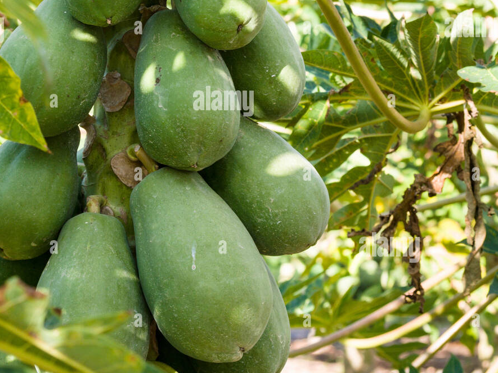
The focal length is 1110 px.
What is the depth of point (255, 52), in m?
1.386
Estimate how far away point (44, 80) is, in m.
1.262
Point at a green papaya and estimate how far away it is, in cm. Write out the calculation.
Pixel: (199, 267)
Endpoints: (157, 171), (238, 359)
Size in the image = √((238 - 157)² + (359 - 171)²) = 205 px
Actual size ≈ 22.3 cm
Depth = focal length · actual size / size in the image = 1110 · 22.3 / 205 = 120.7 cm
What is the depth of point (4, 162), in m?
1.304
